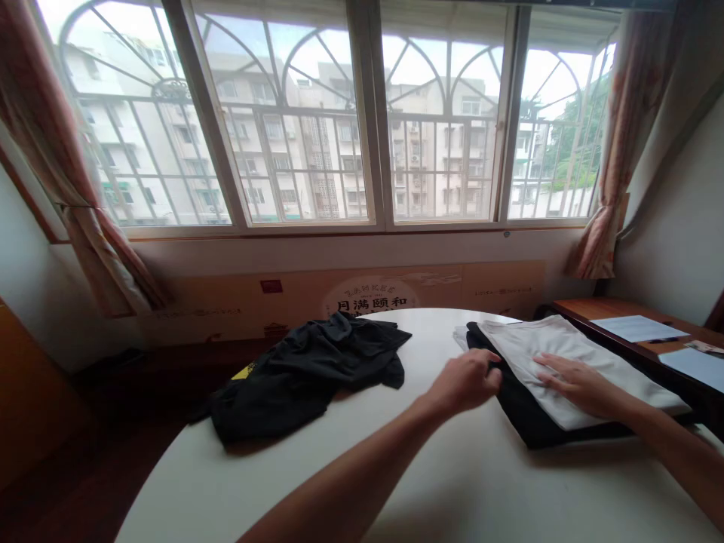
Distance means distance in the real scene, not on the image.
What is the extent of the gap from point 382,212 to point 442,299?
0.82m

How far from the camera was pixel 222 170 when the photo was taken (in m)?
1.30

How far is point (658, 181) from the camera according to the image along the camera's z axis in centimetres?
102.8

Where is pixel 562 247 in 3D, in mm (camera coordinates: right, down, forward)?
(1359, -220, 1396)

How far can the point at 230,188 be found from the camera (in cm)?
133.6

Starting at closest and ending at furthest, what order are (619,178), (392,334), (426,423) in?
(426,423), (392,334), (619,178)

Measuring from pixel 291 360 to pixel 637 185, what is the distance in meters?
2.08

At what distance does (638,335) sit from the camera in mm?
802

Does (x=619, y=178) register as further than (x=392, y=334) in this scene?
Yes

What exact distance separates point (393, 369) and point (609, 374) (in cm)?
38.7

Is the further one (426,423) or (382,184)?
(382,184)

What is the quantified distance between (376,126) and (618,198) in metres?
1.47

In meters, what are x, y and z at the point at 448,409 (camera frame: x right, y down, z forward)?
(0.106, 0.225, 0.278)

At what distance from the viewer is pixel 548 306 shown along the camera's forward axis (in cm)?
127.7

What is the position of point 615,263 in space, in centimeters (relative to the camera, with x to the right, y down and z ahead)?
(163.5, -6.9, 125.0)

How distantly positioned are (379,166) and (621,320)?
5.245ft

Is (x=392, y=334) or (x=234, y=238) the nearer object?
(x=392, y=334)

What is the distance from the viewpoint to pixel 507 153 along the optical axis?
1.21 m

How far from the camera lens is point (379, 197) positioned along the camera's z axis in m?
1.32

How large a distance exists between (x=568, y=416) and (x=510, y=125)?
5.478 ft

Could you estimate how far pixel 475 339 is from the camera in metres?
0.52

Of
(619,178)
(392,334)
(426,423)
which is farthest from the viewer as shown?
(619,178)

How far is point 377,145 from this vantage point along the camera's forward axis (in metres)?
1.23
